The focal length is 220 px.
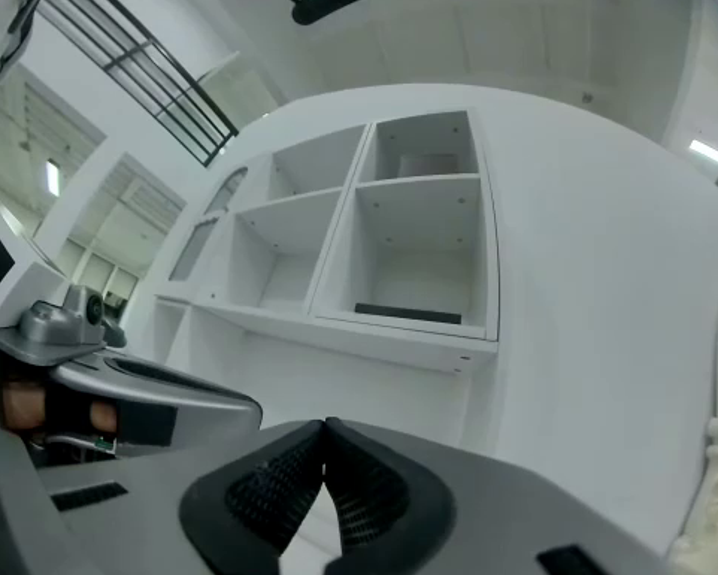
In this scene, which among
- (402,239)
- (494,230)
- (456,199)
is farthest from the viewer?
(402,239)

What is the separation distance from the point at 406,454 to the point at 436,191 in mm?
522

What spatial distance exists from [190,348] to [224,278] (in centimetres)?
25.9

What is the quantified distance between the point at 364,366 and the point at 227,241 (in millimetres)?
602

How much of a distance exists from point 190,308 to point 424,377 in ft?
2.29

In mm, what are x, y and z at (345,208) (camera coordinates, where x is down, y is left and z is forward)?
(-189, 29, 527)

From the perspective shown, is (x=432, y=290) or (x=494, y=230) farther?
(x=432, y=290)

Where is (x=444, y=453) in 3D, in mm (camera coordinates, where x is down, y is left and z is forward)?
(60, -33, 70)

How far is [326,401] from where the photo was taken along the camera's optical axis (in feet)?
1.91

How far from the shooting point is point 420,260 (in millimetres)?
705

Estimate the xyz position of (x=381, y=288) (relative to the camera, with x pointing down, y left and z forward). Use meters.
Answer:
(0.004, -0.069, 0.696)

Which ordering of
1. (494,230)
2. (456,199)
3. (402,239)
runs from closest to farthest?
(494,230) → (456,199) → (402,239)

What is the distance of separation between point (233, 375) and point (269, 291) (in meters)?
0.34

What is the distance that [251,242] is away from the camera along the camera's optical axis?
30.44 inches

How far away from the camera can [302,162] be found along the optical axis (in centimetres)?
83.7

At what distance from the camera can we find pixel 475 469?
5.9 centimetres

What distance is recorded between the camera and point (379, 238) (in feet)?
2.16

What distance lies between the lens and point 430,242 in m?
0.64

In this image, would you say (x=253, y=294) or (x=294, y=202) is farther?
(x=253, y=294)

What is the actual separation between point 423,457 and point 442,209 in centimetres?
54.8

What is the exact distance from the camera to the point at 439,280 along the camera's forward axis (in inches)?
25.96

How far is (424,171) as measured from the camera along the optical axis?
1.953 ft
